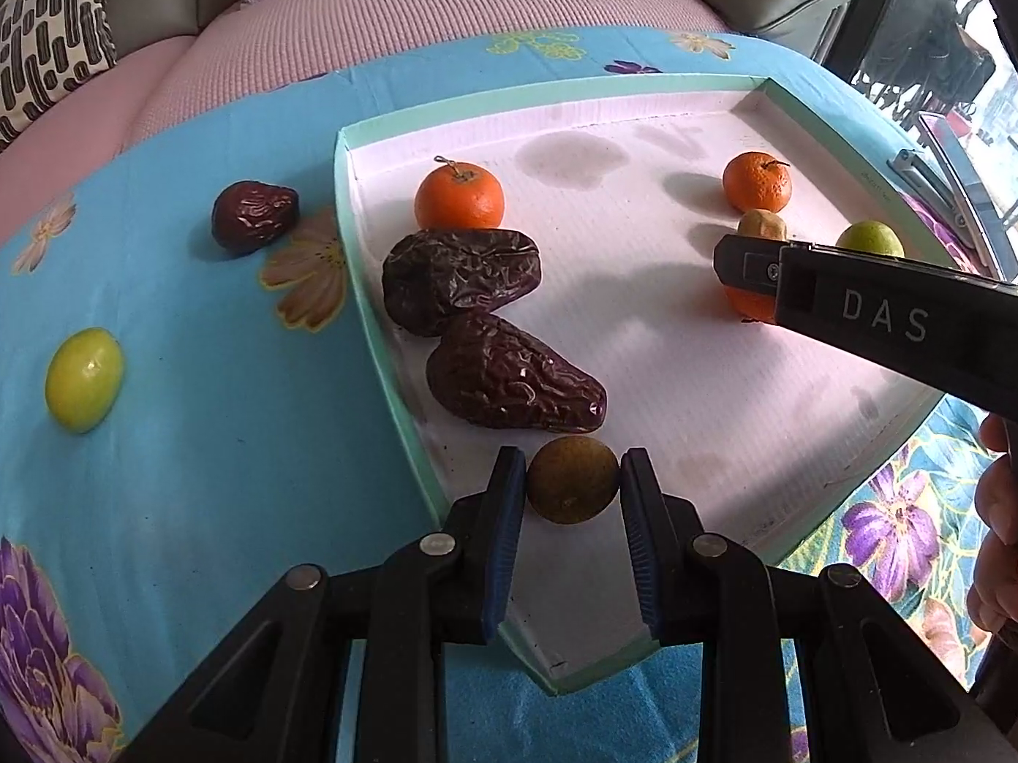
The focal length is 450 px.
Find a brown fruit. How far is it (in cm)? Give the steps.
Location: (572, 490)
Opposite edges: (573, 435), (573, 525)
Span in pixels = 525 - 435 = 90 px
True span: about 2.5 cm
Distance = focal length * true span / span in pixels = 450 * 2.5 / 90 = 12.5 cm
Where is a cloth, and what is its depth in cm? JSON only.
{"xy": [194, 412], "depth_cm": 12.8}
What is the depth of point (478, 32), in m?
0.340
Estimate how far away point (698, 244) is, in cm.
19.9
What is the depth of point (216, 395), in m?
0.134
